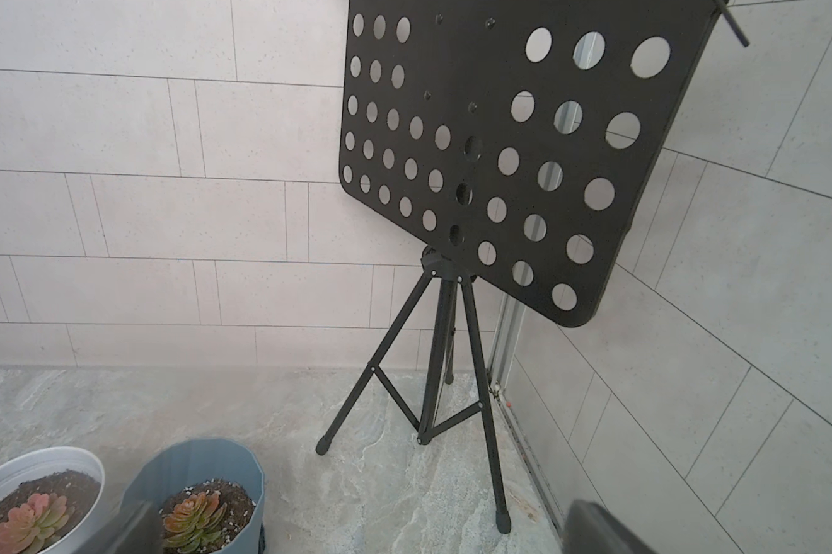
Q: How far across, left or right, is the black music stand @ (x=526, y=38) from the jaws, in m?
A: The arm's lateral step to align the jaws with the black music stand @ (x=526, y=38) is 0.13 m right.
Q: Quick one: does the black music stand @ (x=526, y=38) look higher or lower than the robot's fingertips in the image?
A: In the image, the black music stand @ (x=526, y=38) appears higher than the robot's fingertips.
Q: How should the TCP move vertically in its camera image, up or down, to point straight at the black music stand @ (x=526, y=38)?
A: Judging by the wrist camera, the tool tip reaches alignment with the black music stand @ (x=526, y=38) by moving up.
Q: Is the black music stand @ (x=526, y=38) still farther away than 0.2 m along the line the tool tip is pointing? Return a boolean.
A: True
